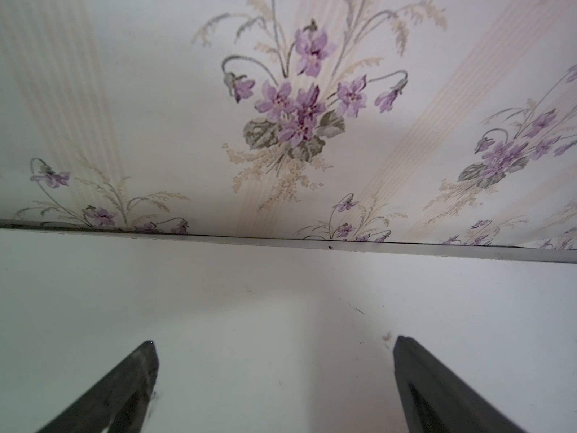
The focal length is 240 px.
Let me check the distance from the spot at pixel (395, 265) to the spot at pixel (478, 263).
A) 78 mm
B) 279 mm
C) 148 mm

C

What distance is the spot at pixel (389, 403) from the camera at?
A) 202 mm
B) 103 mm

A

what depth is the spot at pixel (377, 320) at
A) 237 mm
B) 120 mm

A

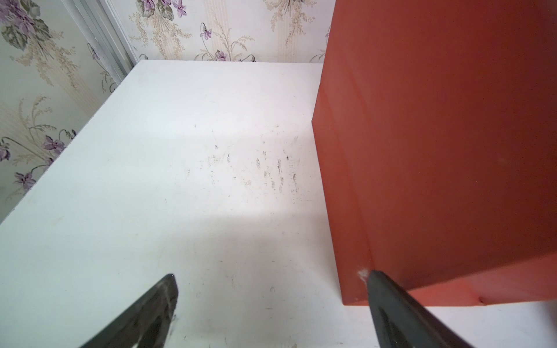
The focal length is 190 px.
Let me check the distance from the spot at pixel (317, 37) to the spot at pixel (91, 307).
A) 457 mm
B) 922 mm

A

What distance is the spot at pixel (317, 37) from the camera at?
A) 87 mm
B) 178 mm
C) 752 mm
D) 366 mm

D

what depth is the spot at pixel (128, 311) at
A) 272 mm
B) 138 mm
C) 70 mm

C

